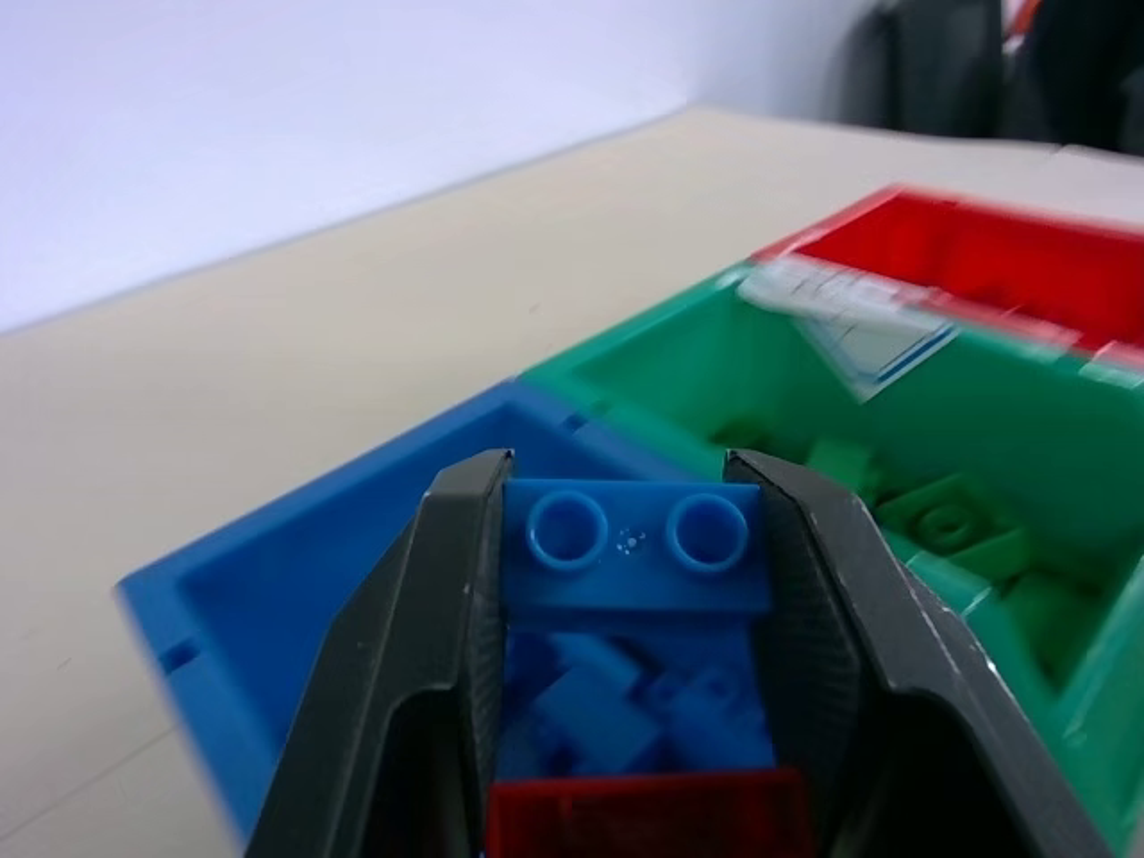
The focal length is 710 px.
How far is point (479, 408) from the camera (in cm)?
20.1
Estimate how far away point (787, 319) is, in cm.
26.8
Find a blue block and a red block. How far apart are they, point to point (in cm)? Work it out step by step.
Blue block: pixel (617, 558), depth: about 8.3 cm
Red block: pixel (744, 814), depth: about 7.2 cm
Offset in the image plane: about 2.8 cm
Depth offset = 8.3 - 7.2 = 1.1 cm
Distance = sqrt(offset in the image plane^2 + depth offset^2) = sqrt(2.8^2 + 1.1^2) = 3.0 cm
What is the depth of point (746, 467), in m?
0.091
